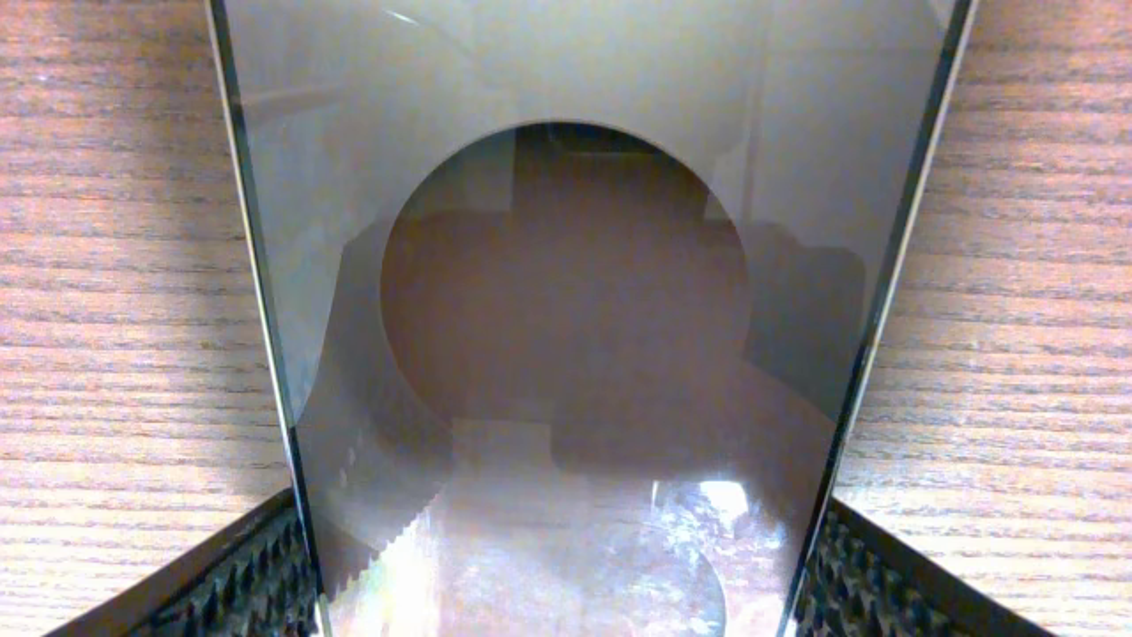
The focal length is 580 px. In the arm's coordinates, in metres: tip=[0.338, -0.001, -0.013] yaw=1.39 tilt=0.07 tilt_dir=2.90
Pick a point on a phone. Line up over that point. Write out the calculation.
Phone: pixel (579, 193)
Going straight down, the gripper lands at: (564, 522)
Gap right in the image ≈ 0.002 m
Gap up in the image ≈ 0.055 m
Image right, in the arm's axes = (cos(yaw), sin(yaw)) = (cos(1.39), sin(1.39)) = (0.180, 0.984)
Image up, in the arm's axes = (-sin(yaw), cos(yaw)) = (-0.984, 0.180)
Move = gap right × image right + gap up × image up = 0.002 × (0.180, 0.984) + 0.055 × (-0.984, 0.180) = (-0.054, 0.012) m
Target = tip + move = (0.338, -0.001) + (-0.054, 0.012) = (0.284, 0.011) m
Length of the move = √((-0.054)² + 0.012²) = 0.055 m
Lined up before moving (within 0.02 m)? 0.055 ≥ 0.02, so no
